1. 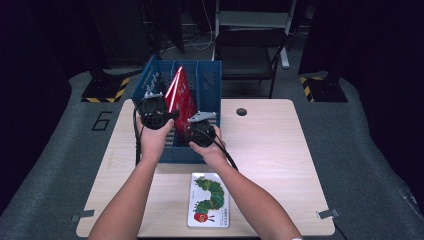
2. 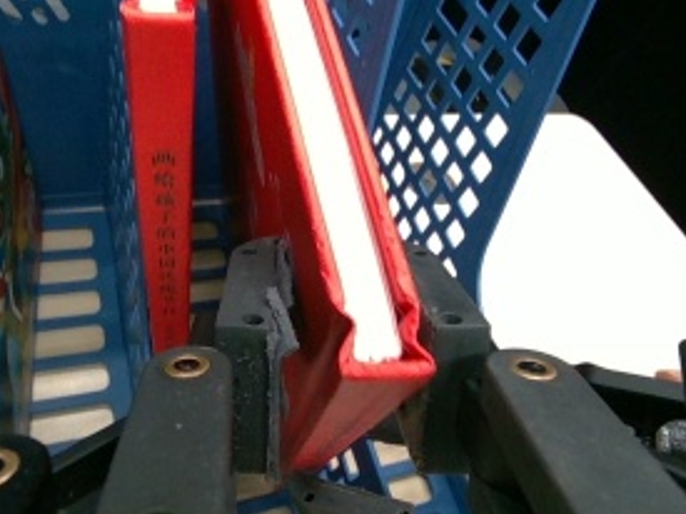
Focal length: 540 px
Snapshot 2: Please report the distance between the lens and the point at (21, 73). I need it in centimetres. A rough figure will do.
About 25 cm.
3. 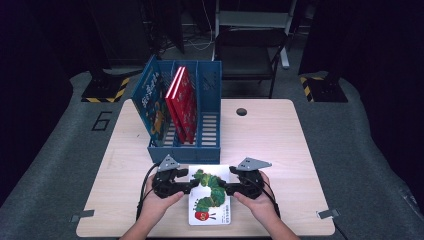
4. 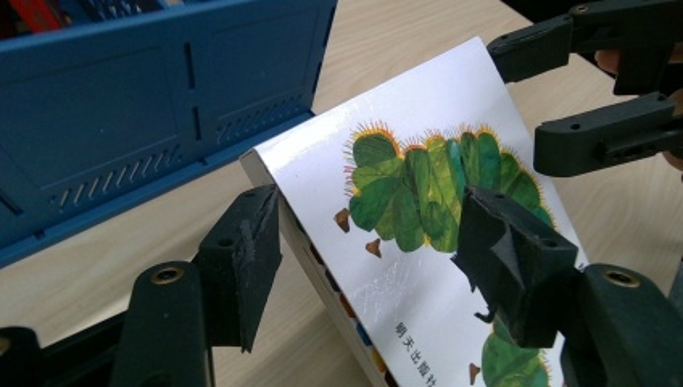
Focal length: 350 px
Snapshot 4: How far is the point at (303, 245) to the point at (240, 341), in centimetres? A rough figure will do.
About 4 cm.
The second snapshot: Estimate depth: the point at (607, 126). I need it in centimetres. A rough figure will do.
About 149 cm.
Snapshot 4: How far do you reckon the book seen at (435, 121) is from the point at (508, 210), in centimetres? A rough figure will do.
About 6 cm.
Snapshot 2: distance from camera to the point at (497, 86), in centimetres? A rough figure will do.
About 26 cm.
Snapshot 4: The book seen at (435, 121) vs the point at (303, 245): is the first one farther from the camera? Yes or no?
Yes.
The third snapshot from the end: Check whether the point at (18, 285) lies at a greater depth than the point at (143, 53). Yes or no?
Yes.
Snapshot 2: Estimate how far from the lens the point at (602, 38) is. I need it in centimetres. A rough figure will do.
About 149 cm.
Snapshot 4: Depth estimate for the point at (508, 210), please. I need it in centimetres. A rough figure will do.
About 8 cm.
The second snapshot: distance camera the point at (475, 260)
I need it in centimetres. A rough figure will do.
About 28 cm.
